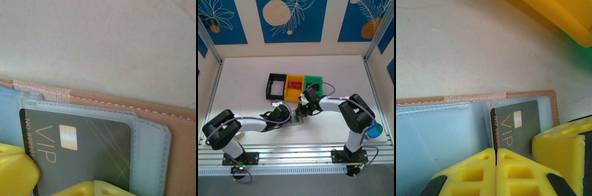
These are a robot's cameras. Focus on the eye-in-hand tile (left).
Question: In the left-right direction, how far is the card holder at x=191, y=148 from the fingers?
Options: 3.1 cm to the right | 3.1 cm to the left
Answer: 3.1 cm to the right

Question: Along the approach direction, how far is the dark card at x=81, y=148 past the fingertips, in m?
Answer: 0.007 m

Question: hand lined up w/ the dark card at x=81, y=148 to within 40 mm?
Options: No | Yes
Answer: Yes

